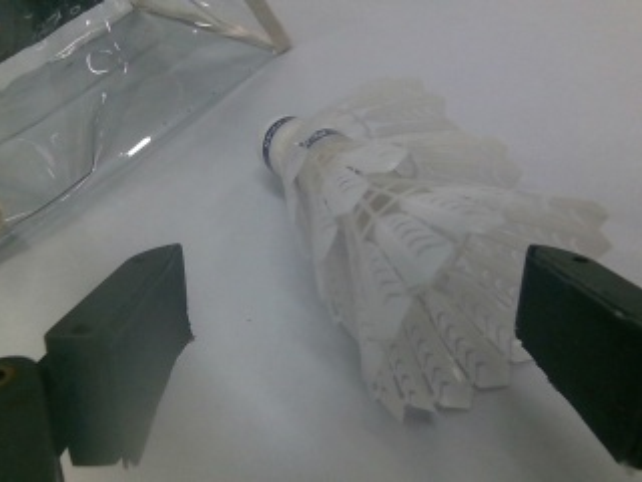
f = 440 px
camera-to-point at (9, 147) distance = 27.2 cm
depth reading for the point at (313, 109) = 21.7 cm
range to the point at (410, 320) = 13.5 cm
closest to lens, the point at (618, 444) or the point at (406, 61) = the point at (618, 444)
